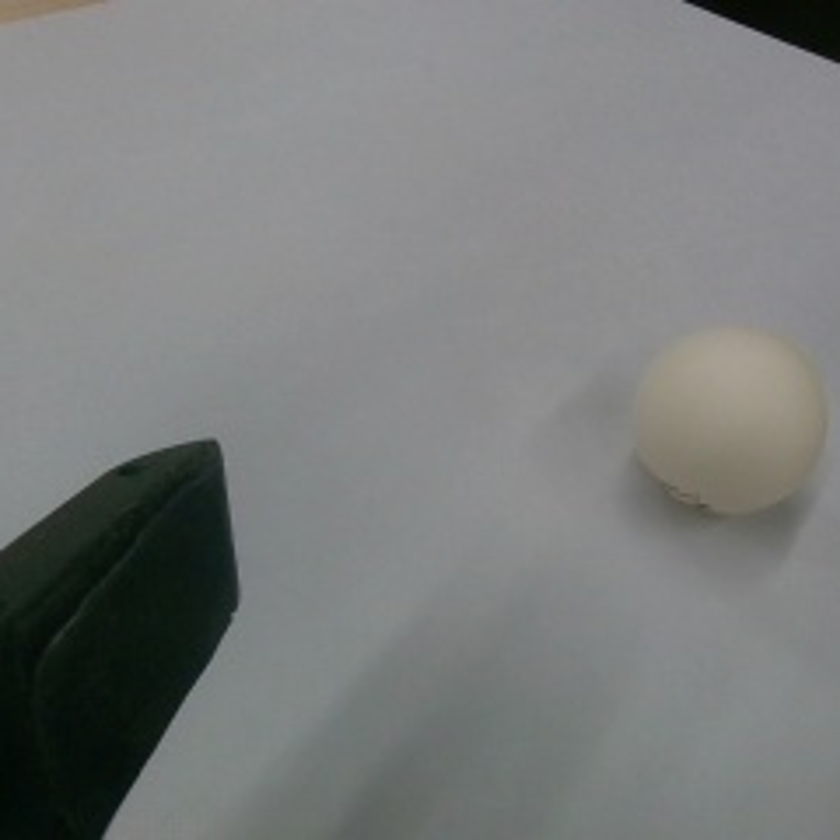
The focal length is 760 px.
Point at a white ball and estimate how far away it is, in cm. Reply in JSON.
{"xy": [729, 421], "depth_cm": 14.6}
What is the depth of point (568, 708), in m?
0.138
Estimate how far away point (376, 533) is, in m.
0.157
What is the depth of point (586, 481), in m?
0.174
